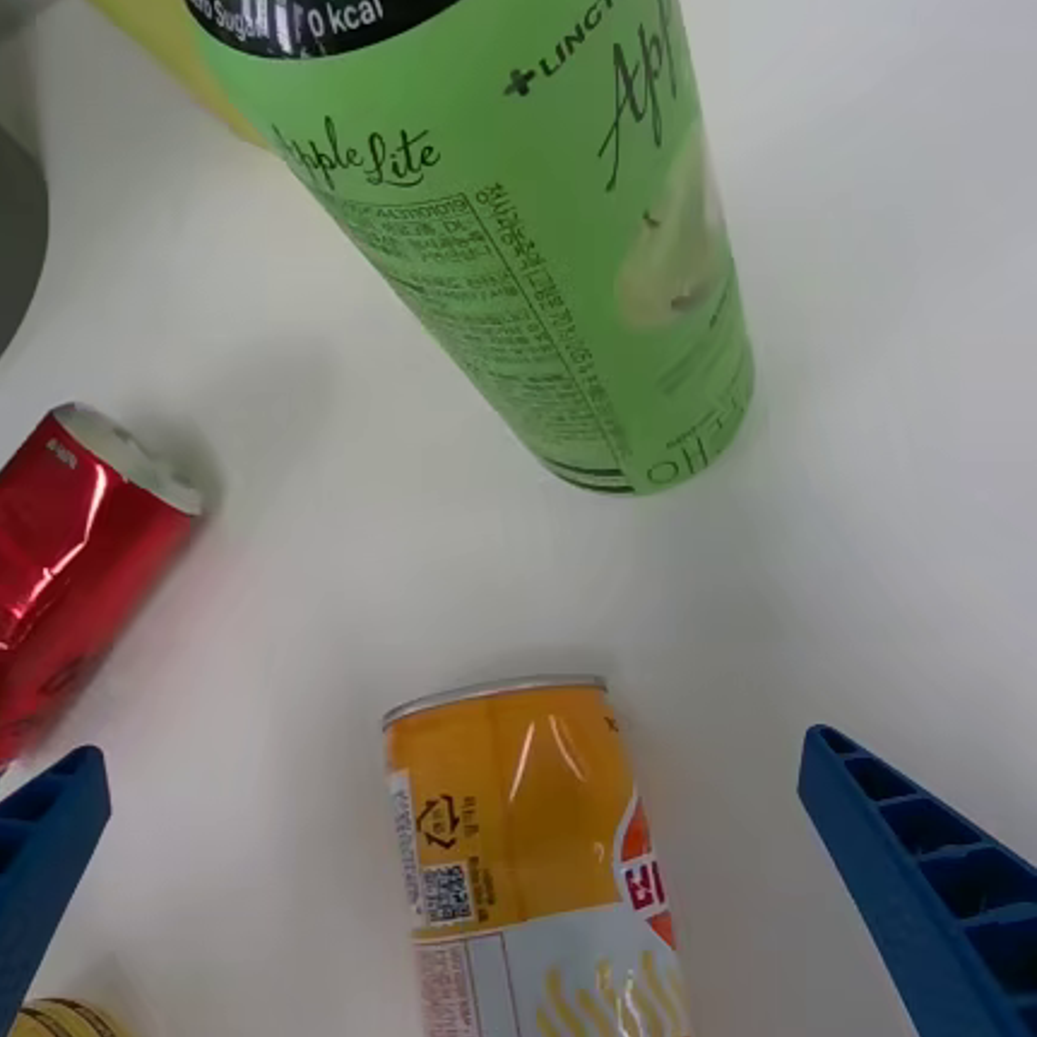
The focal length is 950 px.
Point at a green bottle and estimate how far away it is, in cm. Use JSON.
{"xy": [487, 102], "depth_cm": 11.4}
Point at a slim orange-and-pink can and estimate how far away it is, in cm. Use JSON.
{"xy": [547, 970], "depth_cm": 17.4}
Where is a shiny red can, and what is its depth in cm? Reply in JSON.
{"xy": [25, 600], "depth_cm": 25.6}
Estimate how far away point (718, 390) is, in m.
0.211
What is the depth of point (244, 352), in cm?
31.4
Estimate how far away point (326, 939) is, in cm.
24.1
